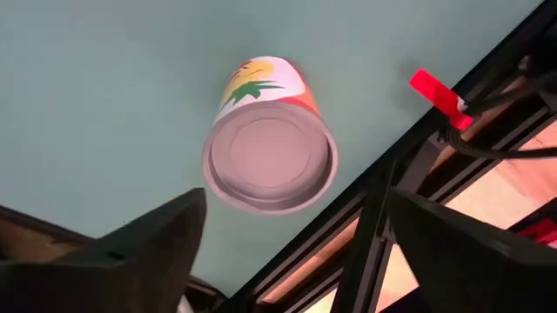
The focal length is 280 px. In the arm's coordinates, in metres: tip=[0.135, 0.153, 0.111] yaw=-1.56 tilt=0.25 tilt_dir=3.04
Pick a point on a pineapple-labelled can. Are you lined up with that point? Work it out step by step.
Pineapple-labelled can: pixel (267, 138)
Spot straight below the gripper: (300, 139)
Gap right in the picture ≈ -0.018 m
Gap up in the picture ≈ 0.000 m
Picture right, in the arm's axes = (cos(yaw), sin(yaw)) = (cos(-1.56), sin(-1.56)) = (0.011, -1.000)
Picture up, in the arm's axes = (-sin(yaw), cos(yaw)) = (1.000, 0.011)
Move = gap right × picture right + gap up × picture up = -0.018 × (0.011, -1.000) + 0.000 × (1.000, 0.011) = (0.000, 0.018) m
Target = tip + move = (0.135, 0.153) + (0.000, 0.018) = (0.135, 0.171) m
Distance to move = √(0.000² + 0.018²) = 0.018 m
Lined up (within 0.02 m)? 0.018 < 0.02, so yes
